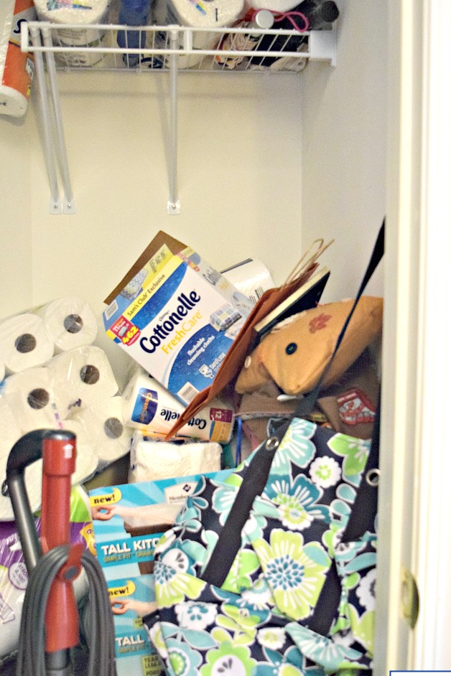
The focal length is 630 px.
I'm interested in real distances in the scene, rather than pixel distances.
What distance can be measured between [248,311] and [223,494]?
69 cm

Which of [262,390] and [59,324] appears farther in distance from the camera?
[59,324]

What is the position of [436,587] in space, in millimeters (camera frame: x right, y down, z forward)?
(238, 282, 709)

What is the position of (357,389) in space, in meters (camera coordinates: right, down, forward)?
(0.24, 0.09, 1.14)

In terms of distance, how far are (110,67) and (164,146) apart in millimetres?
265

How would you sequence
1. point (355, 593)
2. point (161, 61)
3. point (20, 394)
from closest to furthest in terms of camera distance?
point (355, 593) → point (20, 394) → point (161, 61)

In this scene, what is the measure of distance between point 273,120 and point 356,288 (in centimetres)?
83

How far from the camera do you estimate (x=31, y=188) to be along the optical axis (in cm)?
191

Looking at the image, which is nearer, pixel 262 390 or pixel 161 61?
pixel 262 390

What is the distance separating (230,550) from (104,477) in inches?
37.0

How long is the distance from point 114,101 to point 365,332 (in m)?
1.22

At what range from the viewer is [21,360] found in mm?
1531

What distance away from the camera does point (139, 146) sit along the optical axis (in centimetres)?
194

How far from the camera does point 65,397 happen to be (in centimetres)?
155

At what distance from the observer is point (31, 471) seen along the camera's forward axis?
141cm

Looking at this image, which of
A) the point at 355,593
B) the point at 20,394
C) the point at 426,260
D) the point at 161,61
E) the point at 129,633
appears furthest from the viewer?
the point at 161,61

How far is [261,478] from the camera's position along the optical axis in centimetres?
101

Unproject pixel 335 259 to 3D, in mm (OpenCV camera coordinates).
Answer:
(266, -191, 1553)

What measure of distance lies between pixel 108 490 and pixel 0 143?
3.48ft

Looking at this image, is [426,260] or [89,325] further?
[89,325]

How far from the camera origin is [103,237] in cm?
194

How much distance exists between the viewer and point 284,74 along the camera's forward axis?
76.7 inches

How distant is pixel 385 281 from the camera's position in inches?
31.4
